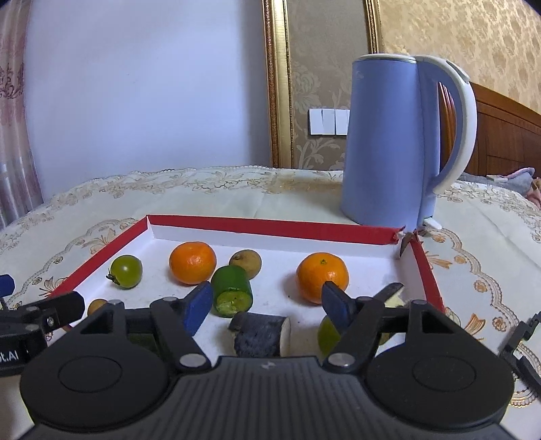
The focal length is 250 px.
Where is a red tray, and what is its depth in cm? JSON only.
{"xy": [277, 227], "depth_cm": 27.4}
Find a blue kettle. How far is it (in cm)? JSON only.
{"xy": [399, 142], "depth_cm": 26.4}
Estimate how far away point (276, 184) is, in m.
0.496
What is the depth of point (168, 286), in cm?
23.4
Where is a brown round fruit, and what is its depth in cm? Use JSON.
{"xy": [246, 262], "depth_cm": 22.7}
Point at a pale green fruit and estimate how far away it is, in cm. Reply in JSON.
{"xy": [327, 333], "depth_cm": 13.5}
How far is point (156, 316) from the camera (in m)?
0.077
